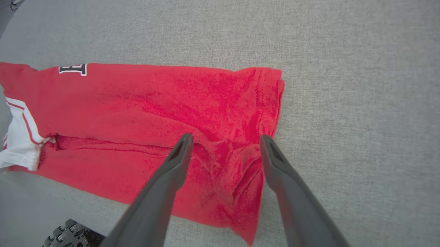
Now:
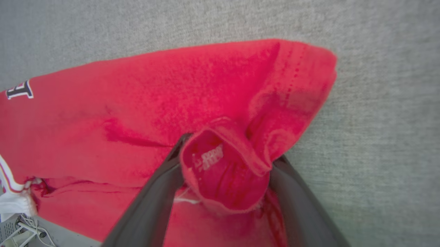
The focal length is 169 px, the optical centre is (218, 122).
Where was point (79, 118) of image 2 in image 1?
[113, 97]
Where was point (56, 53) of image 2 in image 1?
[109, 52]
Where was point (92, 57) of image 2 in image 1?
[138, 61]
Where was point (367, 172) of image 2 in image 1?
[295, 156]
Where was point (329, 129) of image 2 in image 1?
[276, 127]
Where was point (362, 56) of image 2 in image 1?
[296, 91]
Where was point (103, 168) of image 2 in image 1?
[118, 134]
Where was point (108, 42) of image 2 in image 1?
[153, 55]
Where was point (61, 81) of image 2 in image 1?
[110, 69]
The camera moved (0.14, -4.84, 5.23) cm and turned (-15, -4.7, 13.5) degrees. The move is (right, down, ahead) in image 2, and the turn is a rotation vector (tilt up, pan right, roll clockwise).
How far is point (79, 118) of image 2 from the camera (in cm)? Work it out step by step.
Match in image 1: (113, 97)
Lens distortion: small
With the camera's turn undone = (113, 97) rotated by (15, 4.7, -13.5) degrees = (118, 76)
Disparity in y = 76 − 118 = -42 px
Pixels from centre = 76 − 122 = -46 px
Depth = (focal length × move down − pixels from centre × move ahead) ÷ disparity = (169 × (-4.84) − (-46) × 5.23) ÷ (-42) = (-817.96 − (-240.58)) ÷ (-42) = -577.38 ÷ (-42) = 13.7 cm
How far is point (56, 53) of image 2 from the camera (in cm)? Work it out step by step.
Match in image 1: (109, 52)
Lens distortion: too large to triangulate
Depth by eye ≈ 15.5 cm
